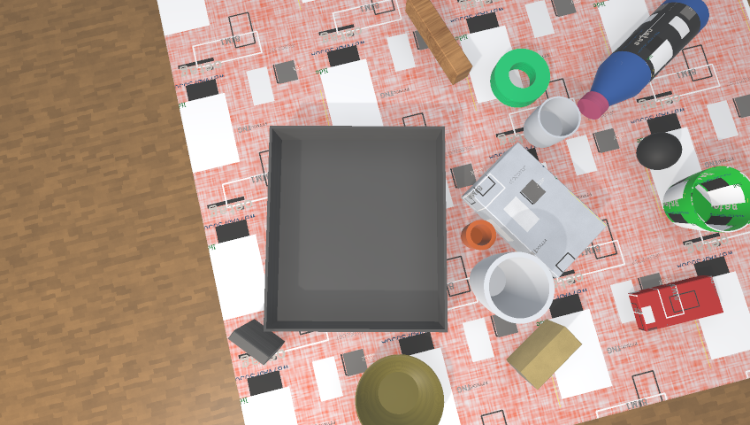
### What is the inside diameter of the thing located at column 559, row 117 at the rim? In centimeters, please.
4.3

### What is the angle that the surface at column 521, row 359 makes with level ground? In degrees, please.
90

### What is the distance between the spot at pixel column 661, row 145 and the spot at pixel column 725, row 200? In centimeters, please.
10.5

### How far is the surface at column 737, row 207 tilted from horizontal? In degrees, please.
82

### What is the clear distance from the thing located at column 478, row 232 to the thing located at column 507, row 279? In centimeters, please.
0.8

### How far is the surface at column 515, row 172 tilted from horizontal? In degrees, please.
0

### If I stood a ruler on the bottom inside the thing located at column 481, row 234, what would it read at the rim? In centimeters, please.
3.2

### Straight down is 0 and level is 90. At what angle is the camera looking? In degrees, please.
6

